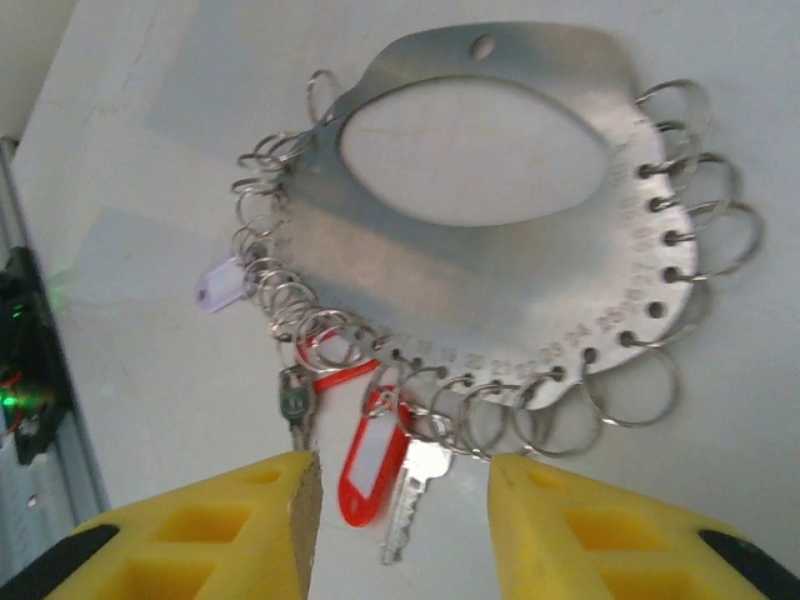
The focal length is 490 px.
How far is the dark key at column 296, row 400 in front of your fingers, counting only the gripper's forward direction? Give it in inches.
Approximately 3.3 inches.
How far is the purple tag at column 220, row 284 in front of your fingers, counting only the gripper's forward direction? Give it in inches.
Approximately 5.8 inches.
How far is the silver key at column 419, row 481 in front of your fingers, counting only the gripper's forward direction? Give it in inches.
Approximately 1.8 inches.
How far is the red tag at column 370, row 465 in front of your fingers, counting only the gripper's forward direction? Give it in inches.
Approximately 2.1 inches.
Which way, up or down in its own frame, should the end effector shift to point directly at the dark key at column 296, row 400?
Down.
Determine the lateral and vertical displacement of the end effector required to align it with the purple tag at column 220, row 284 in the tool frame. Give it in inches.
Left: 3.5 inches, down: 1.1 inches.
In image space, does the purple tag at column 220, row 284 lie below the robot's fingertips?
No.
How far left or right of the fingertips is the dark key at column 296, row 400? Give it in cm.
Left: 4.1 centimeters.
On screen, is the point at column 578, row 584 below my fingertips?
Yes.
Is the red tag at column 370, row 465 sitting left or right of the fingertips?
Left.
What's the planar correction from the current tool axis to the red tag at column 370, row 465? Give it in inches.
Left: 0.4 inches, down: 2.0 inches.
